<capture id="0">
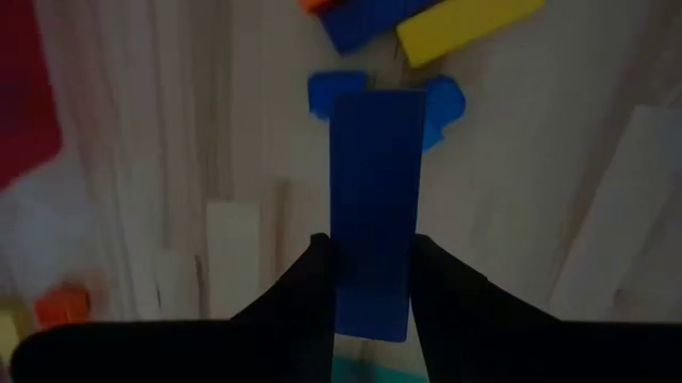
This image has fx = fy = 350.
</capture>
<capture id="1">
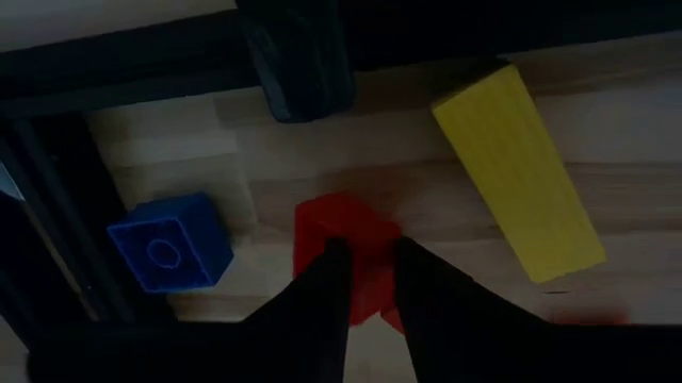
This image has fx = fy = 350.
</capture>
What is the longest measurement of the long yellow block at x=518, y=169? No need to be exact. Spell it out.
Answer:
seven centimetres
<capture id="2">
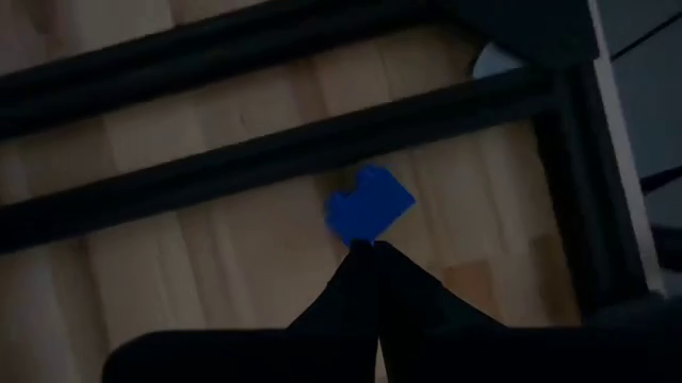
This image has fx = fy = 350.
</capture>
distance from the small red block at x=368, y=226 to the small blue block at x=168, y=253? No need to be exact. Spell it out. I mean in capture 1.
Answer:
eight centimetres
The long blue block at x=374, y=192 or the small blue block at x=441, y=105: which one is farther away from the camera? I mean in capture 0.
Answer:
the small blue block
